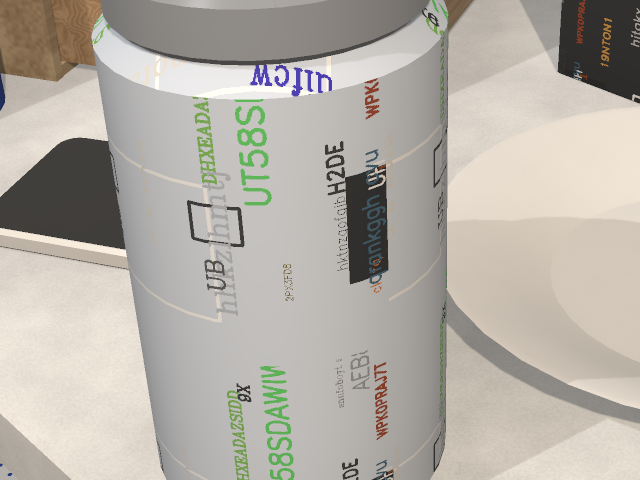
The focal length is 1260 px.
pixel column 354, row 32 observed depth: 254 millimetres
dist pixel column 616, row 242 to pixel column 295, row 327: 182 millimetres
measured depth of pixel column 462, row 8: 591 millimetres
